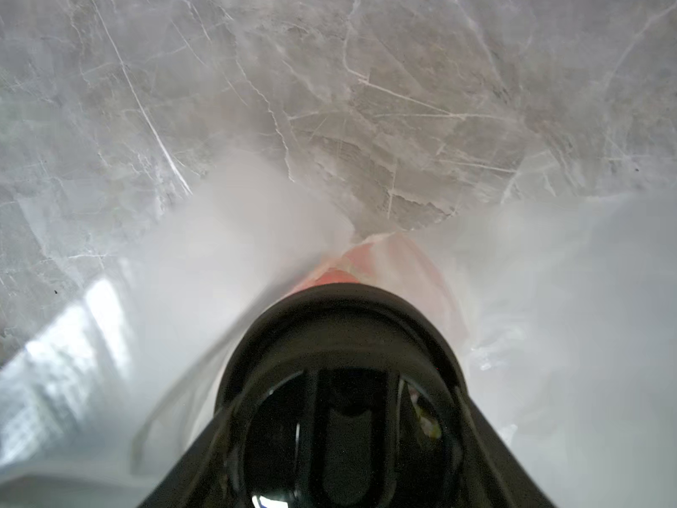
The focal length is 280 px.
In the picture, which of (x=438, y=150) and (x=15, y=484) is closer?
(x=438, y=150)

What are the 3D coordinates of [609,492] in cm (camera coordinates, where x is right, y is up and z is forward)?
(24.0, -19.7, 25.7)

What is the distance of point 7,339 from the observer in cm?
33.6

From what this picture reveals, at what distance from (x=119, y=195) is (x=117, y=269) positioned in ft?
0.243

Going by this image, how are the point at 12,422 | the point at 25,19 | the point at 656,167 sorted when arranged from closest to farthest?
the point at 656,167
the point at 25,19
the point at 12,422

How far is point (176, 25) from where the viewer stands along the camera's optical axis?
0.898 ft

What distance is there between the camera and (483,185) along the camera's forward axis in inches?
9.81

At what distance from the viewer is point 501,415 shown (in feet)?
0.868

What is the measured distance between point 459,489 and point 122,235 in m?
0.357

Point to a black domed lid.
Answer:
(346, 325)

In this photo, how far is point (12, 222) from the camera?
32.1 cm

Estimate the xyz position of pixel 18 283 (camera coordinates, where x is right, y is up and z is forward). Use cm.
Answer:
(-37.7, -3.3, 32.7)

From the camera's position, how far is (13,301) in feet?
1.083

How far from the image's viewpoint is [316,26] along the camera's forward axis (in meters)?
0.256

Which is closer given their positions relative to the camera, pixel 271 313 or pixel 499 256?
pixel 271 313

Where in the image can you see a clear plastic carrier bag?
(587, 308)

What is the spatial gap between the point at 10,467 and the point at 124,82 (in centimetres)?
41.3

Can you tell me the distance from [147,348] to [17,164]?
24.3 cm

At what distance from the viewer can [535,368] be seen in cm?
25.7
